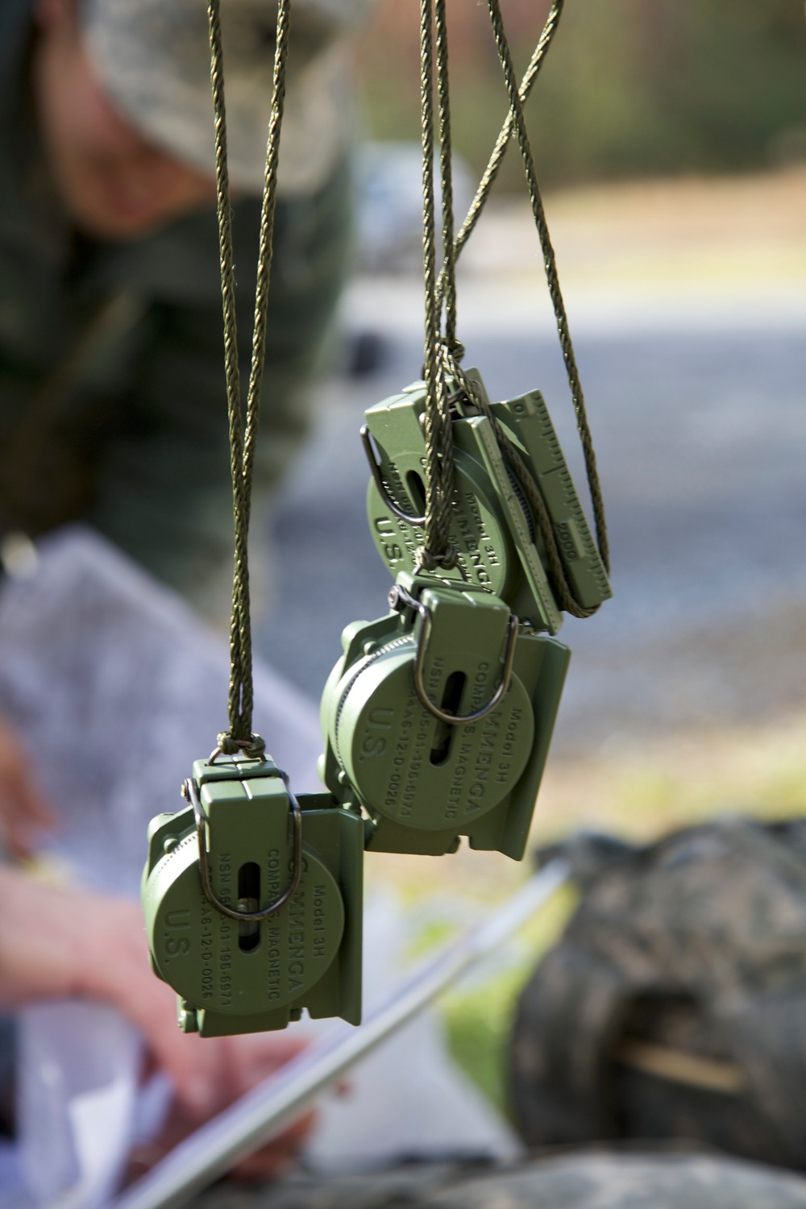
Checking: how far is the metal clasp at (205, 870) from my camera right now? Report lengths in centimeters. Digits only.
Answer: 51.5
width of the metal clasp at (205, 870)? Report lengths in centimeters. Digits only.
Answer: 3.2
